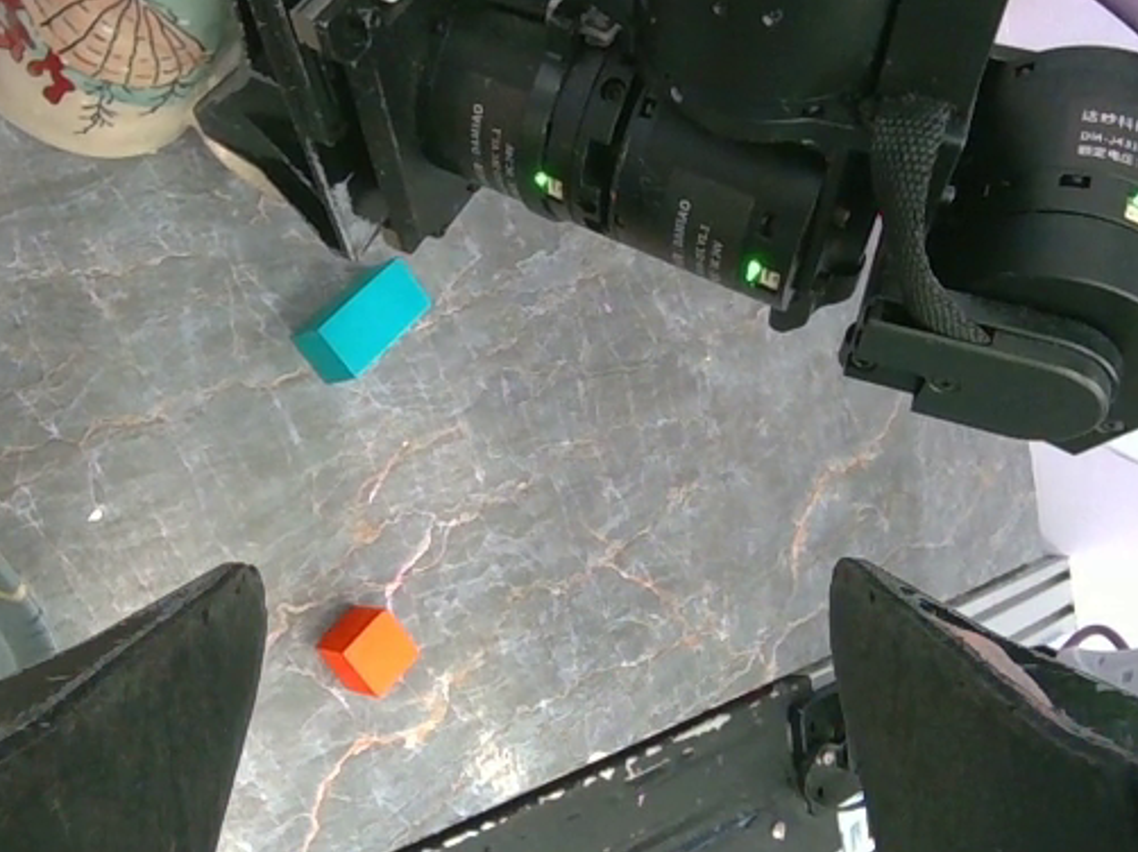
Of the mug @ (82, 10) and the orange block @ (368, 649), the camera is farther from the orange block.
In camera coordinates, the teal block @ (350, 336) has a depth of 0.38m.
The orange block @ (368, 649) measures 0.03m across.
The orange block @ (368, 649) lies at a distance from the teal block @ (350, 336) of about 0.12m.
